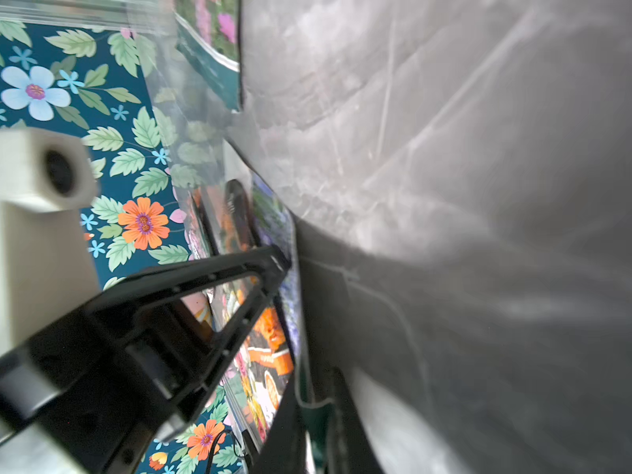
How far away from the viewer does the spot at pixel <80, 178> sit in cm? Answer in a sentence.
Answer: It's 11.7 cm away.
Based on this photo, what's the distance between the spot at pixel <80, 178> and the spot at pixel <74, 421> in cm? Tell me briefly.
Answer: 9.2 cm
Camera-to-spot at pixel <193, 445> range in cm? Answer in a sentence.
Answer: That's 66.9 cm.
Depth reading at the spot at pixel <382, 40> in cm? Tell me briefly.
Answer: About 6.3 cm.
